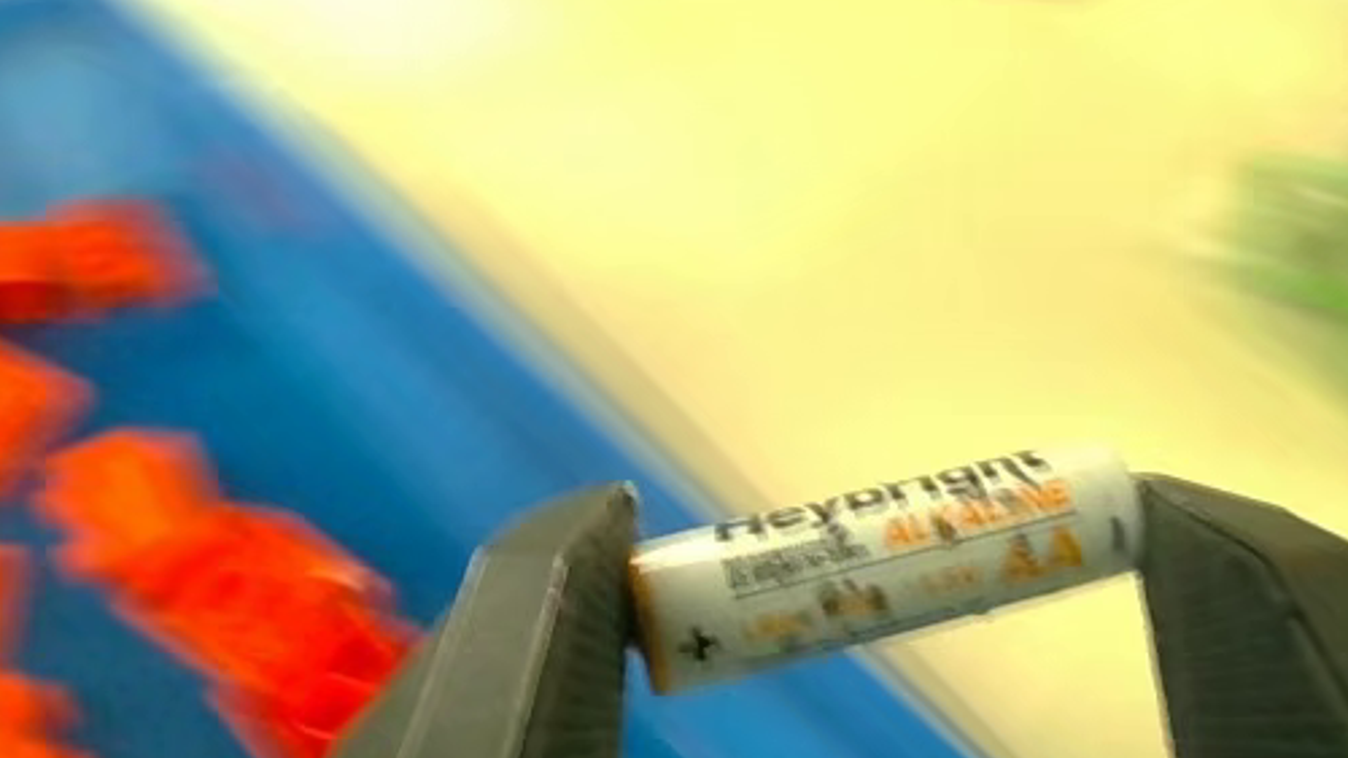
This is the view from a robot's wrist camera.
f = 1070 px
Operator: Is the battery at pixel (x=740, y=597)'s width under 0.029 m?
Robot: yep
